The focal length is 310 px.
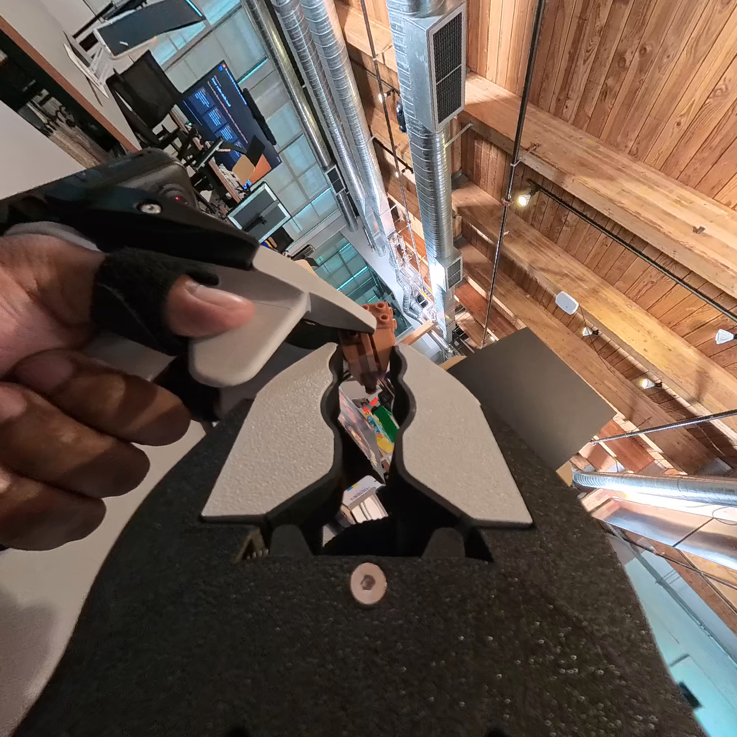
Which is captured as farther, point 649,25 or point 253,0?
point 253,0

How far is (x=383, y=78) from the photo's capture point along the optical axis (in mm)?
4096

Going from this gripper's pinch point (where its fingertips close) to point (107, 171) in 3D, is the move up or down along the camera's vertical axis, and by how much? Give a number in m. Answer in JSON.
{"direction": "up", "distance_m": 0.089}

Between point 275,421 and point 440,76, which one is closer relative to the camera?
point 275,421

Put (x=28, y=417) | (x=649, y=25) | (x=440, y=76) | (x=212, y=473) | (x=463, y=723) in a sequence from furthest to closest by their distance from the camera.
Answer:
(x=440, y=76) > (x=649, y=25) > (x=28, y=417) > (x=212, y=473) > (x=463, y=723)

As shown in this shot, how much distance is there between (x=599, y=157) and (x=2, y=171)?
10.876ft

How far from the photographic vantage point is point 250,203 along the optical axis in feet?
6.152

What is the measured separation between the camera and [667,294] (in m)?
2.824

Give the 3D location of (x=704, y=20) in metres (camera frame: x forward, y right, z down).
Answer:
(1.620, 1.759, -1.821)

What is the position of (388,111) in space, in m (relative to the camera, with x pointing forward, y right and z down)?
(4.377, 0.280, -3.638)

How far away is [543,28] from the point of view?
7.438ft

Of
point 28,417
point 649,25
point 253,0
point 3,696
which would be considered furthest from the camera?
point 253,0

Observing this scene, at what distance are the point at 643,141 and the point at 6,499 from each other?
3378mm

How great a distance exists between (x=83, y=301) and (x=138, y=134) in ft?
15.252

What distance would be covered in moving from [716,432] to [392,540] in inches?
189.39

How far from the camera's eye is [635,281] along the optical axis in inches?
119.44

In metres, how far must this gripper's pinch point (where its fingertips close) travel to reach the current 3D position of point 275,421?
0.068

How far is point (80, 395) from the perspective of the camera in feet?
0.329

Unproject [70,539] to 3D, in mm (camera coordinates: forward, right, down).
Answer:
(105, -101, 58)

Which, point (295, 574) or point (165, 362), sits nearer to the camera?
point (295, 574)

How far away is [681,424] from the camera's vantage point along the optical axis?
2866 mm

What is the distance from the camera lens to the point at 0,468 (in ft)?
0.293

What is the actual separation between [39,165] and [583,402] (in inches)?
40.04

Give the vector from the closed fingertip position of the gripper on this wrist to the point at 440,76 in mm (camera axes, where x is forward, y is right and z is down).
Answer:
(2164, 541, -2168)

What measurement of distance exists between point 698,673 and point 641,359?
218.21 inches

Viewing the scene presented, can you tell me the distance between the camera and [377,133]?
16.122 feet

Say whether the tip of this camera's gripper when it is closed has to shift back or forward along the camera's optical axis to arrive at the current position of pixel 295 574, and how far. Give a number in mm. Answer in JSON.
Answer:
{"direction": "back", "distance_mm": 94}
